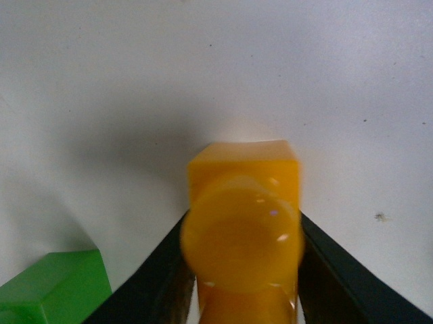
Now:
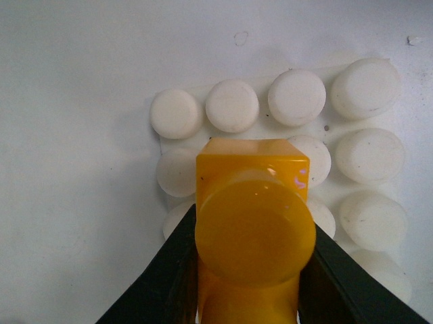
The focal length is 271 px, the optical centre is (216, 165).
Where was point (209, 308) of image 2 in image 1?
on the gripper
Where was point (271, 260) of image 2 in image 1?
moved
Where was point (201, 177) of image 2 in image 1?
moved
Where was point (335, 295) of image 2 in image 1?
on the gripper
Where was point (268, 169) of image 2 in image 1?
moved
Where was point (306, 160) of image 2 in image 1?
moved
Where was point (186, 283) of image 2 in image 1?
on the gripper
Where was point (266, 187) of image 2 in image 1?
moved
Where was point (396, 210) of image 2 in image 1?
out of view
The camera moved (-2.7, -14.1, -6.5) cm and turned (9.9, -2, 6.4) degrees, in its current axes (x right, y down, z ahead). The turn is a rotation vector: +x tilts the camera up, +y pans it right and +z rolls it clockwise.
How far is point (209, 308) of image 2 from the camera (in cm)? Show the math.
Same point in image 1: it moves with the camera, so can't triangulate
Depth by eye ≈ 7.3 cm
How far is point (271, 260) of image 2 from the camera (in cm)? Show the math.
Same point in image 1: it moved, so can't triangulate
Depth by eye ≈ 6.3 cm
